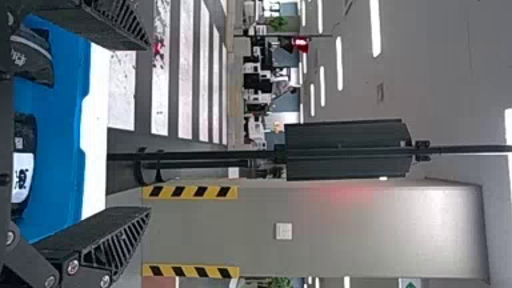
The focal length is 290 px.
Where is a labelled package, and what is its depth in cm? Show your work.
Location: (24, 162)
Edges: (23, 212), (26, 115)
Size in pixels = √((26 - 23)² + (212 - 115)²) = 97 px
Actual size ≈ 13.3 cm
Depth = focal length · actual size / size in pixels = 290 · 13.3 / 97 = 39.8 cm
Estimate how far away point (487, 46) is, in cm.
217.1
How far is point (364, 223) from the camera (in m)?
2.31
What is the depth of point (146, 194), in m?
2.44
